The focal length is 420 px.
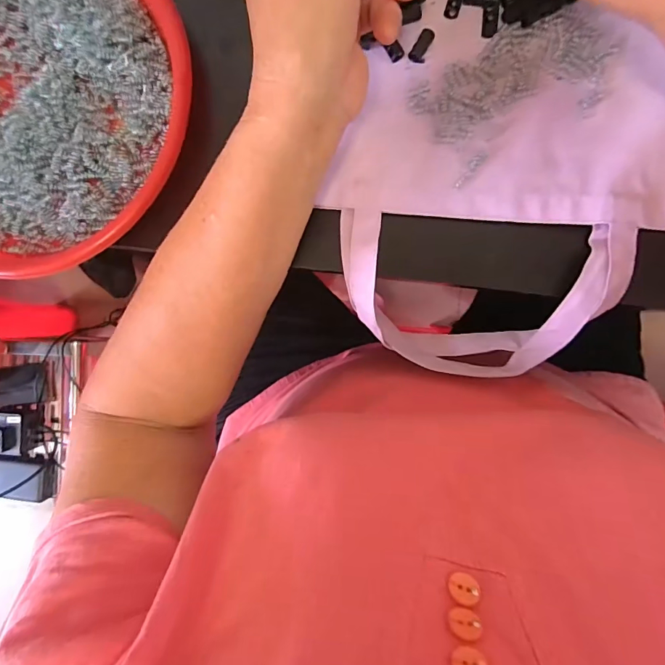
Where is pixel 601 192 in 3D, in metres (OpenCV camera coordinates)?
(0.156, -0.084, 0.264)

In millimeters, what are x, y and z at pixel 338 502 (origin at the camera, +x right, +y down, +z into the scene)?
(1, 78, 201)

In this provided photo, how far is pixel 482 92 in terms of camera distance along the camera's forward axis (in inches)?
10.49

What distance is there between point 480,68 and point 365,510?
26.6cm

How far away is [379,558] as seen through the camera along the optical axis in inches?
7.40

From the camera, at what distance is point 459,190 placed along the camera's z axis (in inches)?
10.64

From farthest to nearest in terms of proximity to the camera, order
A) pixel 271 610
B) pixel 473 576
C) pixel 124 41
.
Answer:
pixel 124 41
pixel 473 576
pixel 271 610

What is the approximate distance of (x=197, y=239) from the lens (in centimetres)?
22.4

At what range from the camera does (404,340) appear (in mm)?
316

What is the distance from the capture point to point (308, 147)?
0.677ft

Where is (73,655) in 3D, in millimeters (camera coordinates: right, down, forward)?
(-97, 120, 154)

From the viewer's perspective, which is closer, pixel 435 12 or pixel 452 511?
pixel 452 511

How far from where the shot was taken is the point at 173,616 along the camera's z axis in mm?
163

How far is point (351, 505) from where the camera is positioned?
201 mm

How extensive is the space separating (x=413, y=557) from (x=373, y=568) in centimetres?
1.9

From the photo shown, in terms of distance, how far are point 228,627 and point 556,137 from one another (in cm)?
31.1

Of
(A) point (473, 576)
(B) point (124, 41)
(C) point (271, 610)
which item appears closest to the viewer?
(C) point (271, 610)

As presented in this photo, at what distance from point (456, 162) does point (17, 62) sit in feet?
1.041

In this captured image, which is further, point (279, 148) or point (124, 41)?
point (124, 41)

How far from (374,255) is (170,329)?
0.134 metres

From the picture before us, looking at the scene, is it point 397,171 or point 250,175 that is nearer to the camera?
point 250,175

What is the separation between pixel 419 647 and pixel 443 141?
26.0 cm

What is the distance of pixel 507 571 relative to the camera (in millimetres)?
190
